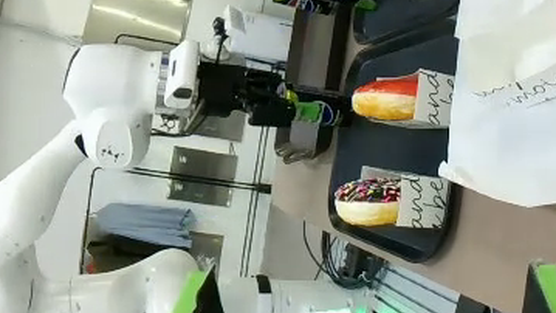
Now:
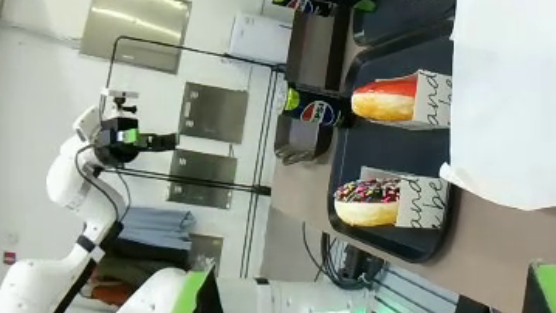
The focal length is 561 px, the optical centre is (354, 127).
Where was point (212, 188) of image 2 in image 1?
[213, 186]
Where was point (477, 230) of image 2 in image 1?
[478, 228]
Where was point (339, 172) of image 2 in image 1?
[340, 171]
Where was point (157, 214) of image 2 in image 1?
[157, 212]
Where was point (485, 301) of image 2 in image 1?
[485, 300]
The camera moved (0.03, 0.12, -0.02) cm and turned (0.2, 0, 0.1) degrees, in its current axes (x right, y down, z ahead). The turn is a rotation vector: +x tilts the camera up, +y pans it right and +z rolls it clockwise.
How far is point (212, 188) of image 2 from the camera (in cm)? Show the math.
Same point in image 1: (213, 186)
Lens distortion: small
With the camera's turn undone = (213, 186) rotated by (-0.2, 0, -0.1) degrees = (213, 188)
Parallax in x = 213 − 212 = 1 px, too small to triangulate
Depth ≈ 427.0 cm
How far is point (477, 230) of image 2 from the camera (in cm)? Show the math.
Same point in image 1: (478, 228)
Lens distortion: small
With the camera's turn undone = (478, 228) rotated by (-0.2, 0, -0.1) degrees = (478, 230)
Parallax in x = 478 − 477 = 1 px, too small to triangulate
Depth ≈ 49.9 cm
